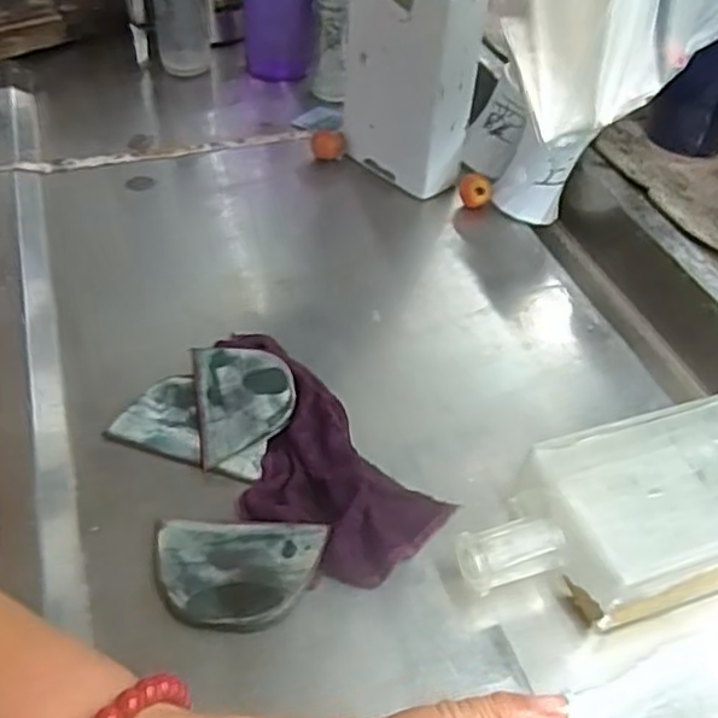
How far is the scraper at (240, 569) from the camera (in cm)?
39.3
